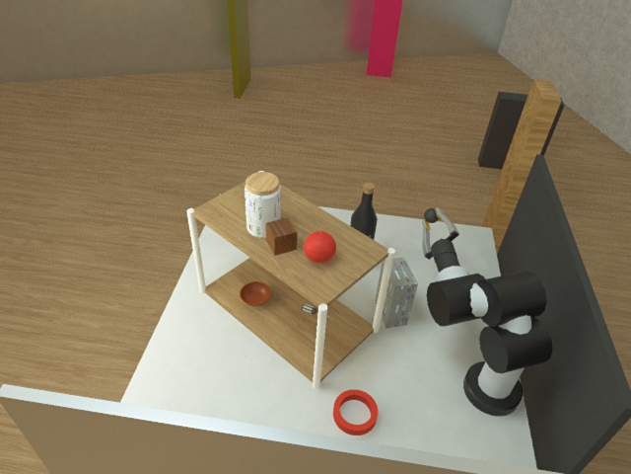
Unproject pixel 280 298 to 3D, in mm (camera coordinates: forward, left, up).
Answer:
(1431, 100, -177)

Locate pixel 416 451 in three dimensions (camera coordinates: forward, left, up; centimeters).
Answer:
(72.4, -14.6, -31.1)

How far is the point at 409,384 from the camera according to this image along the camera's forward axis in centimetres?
125.5

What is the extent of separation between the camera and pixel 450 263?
1.215 metres

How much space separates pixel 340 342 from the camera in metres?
1.328

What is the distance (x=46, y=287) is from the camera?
2287mm

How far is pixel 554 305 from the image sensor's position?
126.2 cm

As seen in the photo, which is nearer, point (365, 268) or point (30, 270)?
point (365, 268)

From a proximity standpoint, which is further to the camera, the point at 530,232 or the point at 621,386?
the point at 530,232

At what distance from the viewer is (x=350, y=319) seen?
1387mm

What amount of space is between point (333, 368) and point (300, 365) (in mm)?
86

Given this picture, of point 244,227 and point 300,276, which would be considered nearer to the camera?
point 300,276

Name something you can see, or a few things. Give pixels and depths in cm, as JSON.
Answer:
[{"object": "jar", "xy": [261, 201], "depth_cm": 111.2}, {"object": "box", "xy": [397, 293], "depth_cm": 129.2}, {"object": "cube", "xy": [281, 236], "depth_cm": 111.7}]

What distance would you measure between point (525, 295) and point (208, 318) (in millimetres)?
816

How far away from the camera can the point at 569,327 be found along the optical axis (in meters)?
1.165

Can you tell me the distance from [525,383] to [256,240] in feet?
2.796

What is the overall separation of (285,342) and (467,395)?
47.6 cm

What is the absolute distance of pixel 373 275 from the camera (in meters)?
1.535
